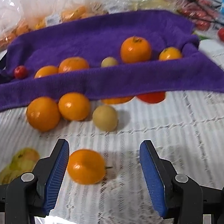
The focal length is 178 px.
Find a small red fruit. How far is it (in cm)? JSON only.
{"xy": [20, 71], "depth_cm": 27.8}
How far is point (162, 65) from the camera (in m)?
0.191
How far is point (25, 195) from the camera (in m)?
0.063
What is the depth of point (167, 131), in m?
0.170
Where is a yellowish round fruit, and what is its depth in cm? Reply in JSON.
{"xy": [105, 117], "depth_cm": 17.4}
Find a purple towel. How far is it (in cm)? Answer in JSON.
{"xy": [100, 32], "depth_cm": 35.5}
